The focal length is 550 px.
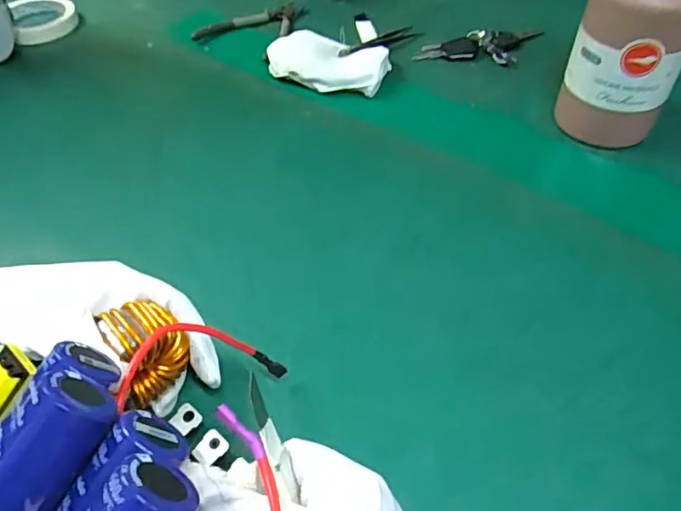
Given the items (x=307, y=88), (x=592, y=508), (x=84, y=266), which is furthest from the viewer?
(x=307, y=88)

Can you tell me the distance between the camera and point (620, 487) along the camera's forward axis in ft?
0.98

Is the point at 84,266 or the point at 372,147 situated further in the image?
the point at 372,147

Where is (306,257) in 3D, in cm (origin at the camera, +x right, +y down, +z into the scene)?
(-2.6, 0.2, 41.6)

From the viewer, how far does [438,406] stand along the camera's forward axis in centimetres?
33.0

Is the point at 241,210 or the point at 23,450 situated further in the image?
the point at 241,210

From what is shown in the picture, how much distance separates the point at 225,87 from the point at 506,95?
296 millimetres

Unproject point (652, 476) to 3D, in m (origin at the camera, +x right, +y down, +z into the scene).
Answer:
(0.173, 0.122, 0.304)

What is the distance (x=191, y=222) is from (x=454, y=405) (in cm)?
25.7

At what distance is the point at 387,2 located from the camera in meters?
0.72

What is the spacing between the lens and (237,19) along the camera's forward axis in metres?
0.66

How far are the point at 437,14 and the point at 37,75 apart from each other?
1.573 ft

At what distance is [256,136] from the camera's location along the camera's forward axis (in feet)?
1.71

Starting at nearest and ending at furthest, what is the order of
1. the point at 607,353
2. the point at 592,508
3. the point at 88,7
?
the point at 592,508 → the point at 607,353 → the point at 88,7

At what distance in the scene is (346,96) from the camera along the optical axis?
0.57 m

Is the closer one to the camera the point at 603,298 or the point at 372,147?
the point at 603,298

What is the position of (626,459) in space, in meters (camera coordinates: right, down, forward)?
(0.162, 0.115, 0.310)

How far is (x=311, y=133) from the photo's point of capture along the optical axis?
0.51 meters

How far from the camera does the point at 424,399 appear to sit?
334mm

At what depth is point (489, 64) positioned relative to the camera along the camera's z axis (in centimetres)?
60.9

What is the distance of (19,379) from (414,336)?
8.90 inches

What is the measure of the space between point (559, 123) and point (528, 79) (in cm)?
8.4

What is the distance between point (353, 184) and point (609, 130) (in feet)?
0.83
